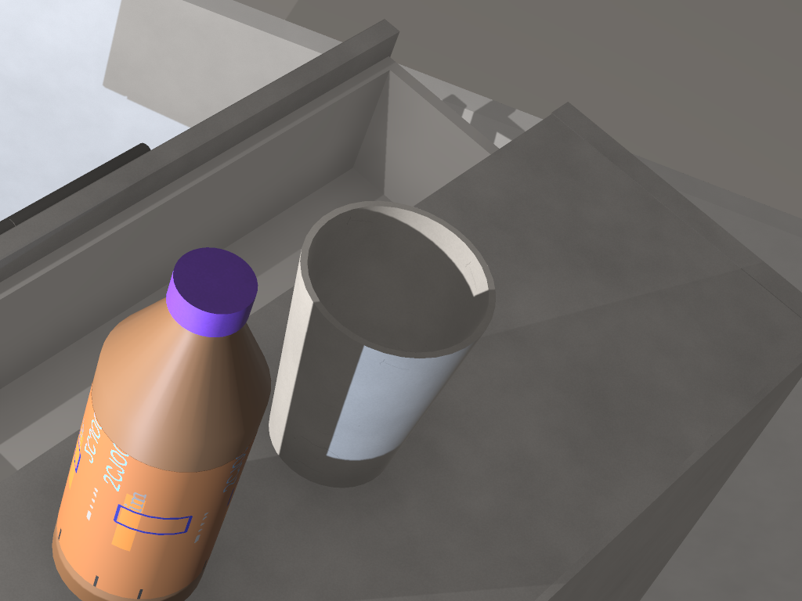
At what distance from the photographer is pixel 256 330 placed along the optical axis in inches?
34.68

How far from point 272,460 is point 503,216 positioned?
21.0cm

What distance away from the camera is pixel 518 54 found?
3155 millimetres

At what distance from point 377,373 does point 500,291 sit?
195mm

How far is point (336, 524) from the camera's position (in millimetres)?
824

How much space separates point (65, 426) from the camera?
0.963 meters

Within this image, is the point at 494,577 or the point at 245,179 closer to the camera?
the point at 494,577

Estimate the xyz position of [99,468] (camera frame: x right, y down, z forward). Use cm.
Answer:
(-11.3, 6.3, 70.6)

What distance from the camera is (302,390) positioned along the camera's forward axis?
0.792 m

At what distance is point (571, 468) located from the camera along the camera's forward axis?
88.1 centimetres

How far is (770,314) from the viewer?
0.983 m

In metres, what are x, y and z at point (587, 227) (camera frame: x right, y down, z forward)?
(0.097, -0.038, 0.986)

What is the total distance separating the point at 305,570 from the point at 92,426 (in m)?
0.145

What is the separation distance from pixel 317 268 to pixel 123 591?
0.157 metres

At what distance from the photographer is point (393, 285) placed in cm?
82.6

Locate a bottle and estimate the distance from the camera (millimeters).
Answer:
(164, 437), 675 millimeters

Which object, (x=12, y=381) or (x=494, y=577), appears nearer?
(x=494, y=577)
